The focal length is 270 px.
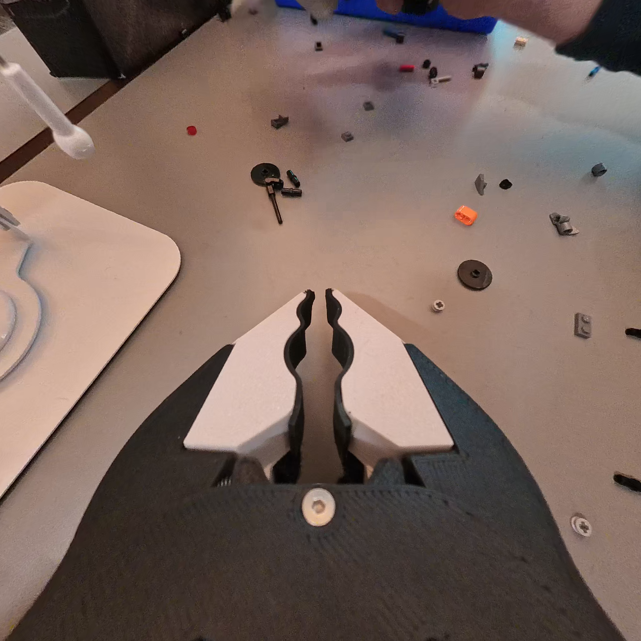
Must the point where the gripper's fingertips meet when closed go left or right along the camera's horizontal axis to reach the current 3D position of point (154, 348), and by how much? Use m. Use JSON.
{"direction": "left", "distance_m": 0.103}

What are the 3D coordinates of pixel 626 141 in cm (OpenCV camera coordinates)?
(28.9, -16.9, 25.4)

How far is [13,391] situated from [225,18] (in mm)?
437

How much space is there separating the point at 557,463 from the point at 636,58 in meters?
0.287

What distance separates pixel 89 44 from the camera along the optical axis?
9.68 inches

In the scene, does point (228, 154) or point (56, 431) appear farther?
point (228, 154)

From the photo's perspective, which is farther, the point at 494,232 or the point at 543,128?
the point at 543,128

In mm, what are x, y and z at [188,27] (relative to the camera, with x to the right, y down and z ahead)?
(-151, -335, 308)

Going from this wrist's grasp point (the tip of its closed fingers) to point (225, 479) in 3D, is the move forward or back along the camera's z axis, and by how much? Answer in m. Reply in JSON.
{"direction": "back", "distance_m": 0.092}

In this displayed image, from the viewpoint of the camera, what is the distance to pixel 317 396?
15.9 centimetres

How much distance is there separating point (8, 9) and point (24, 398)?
0.326m

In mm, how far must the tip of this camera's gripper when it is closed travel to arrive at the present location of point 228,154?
174

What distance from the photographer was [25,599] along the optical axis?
121 mm

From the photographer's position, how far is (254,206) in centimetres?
21.3

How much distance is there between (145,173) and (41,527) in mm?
241

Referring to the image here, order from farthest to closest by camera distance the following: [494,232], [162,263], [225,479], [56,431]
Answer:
1. [494,232]
2. [162,263]
3. [56,431]
4. [225,479]

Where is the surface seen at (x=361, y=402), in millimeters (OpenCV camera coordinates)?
(11, 22, 74)

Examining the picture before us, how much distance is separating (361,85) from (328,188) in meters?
0.148

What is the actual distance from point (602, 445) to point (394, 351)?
15.8 centimetres

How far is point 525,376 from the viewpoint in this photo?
0.166m

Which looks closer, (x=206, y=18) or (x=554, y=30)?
(x=554, y=30)

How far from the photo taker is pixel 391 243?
7.98 inches

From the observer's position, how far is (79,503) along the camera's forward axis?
135mm

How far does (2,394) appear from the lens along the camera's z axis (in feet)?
0.495

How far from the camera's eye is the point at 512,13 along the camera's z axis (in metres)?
0.195

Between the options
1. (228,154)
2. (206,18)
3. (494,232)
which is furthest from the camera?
(206,18)

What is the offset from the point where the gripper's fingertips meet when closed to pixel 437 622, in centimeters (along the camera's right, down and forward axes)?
(1.6, 5.7, -11.4)
